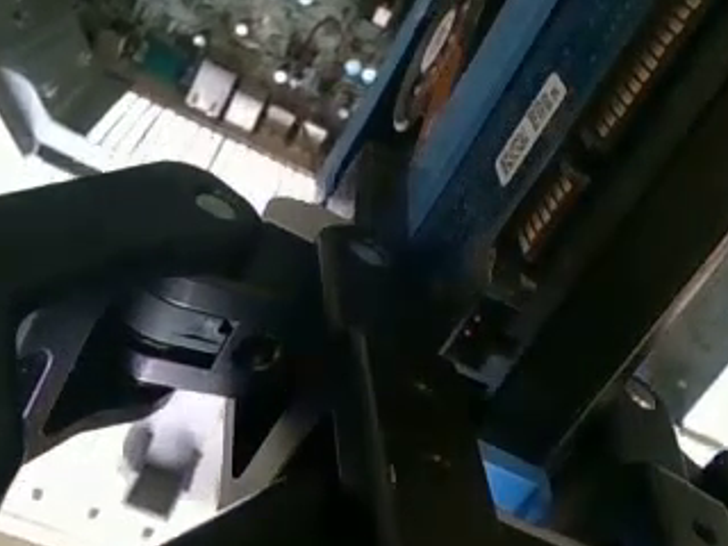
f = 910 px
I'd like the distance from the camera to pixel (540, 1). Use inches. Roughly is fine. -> 5 in
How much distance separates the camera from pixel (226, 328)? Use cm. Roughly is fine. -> 11 cm
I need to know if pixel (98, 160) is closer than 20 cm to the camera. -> no
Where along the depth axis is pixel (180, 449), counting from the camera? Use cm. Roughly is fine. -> 61 cm
